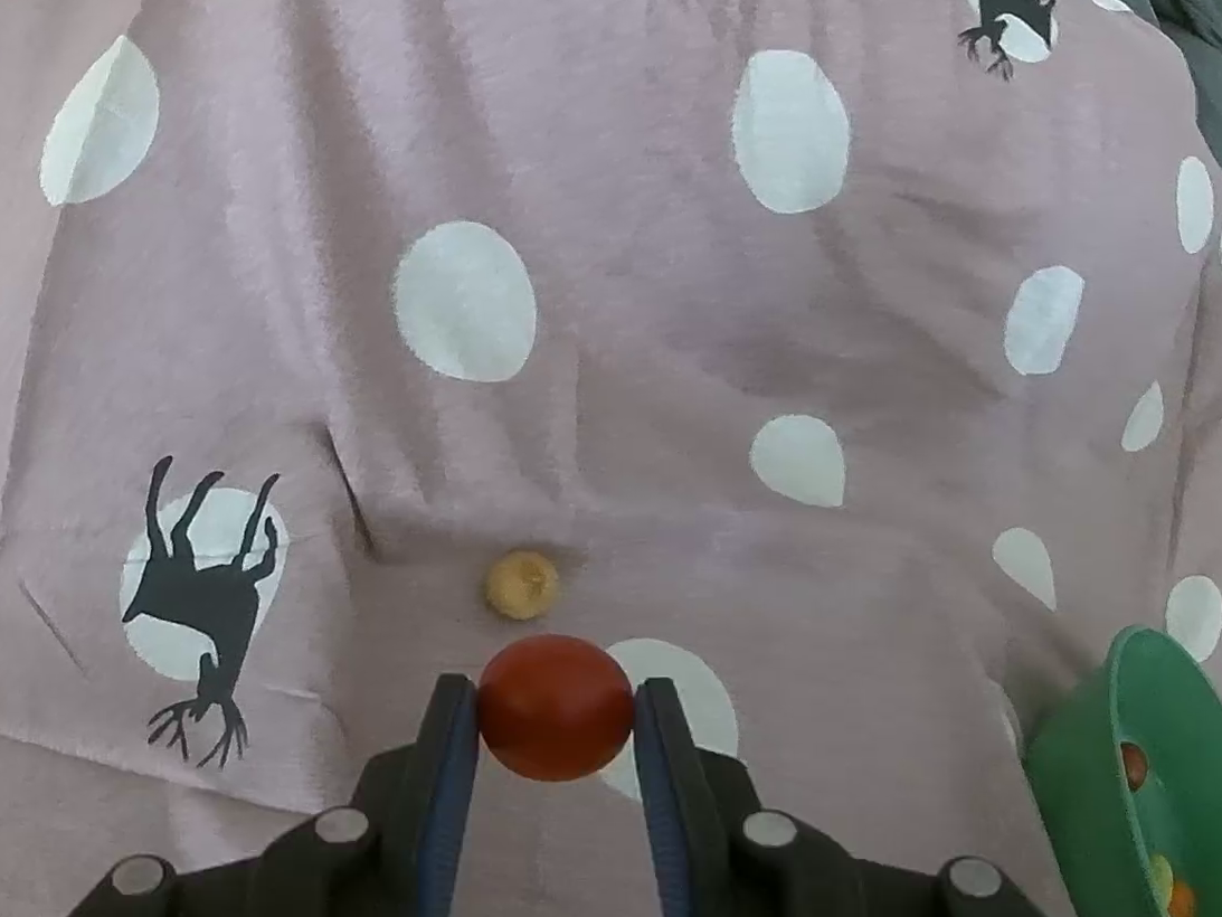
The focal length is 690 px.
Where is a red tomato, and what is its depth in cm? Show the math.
Position in the image: (558, 705)
Edges: (555, 635), (555, 781)
Size in the image = 781 - 635 = 146 px
Physical size ≈ 2.7 cm
Distance from the camera = focal length · physical size / size in the image = 690 · 2.7 / 146 = 12.8 cm
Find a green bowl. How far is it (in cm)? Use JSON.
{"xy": [1067, 771], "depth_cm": 23.2}
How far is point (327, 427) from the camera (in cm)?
23.1
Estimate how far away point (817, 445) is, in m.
0.359
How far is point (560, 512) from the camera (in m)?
0.264
